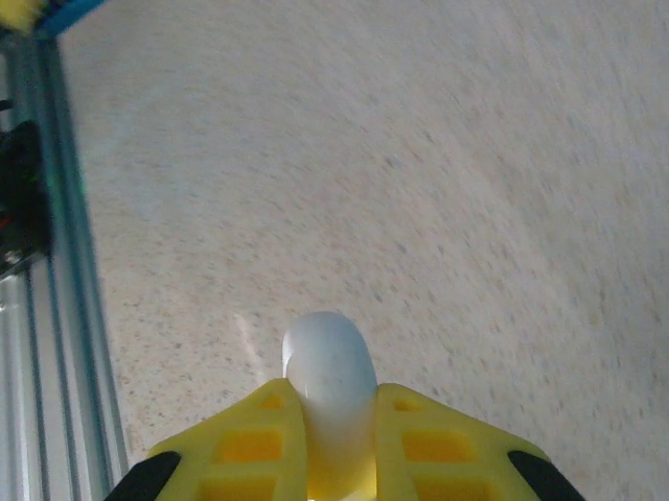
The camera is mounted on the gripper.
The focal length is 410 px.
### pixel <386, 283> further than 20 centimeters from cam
Yes

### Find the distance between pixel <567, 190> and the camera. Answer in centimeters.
The z-distance from the camera to pixel <567, 190> is 26.3 centimeters.

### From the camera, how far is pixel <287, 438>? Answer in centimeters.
Measured from the camera, pixel <287, 438> is 6.9 centimeters away.

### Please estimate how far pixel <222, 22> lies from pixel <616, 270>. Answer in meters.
The Euclidean distance from pixel <222, 22> to pixel <616, 270> measures 0.440 meters.

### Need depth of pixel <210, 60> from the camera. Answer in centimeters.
The distance between the lens and pixel <210, 60> is 42.8 centimeters.

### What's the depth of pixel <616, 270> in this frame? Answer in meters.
Seen from the camera, pixel <616, 270> lies at a depth of 0.239 meters.

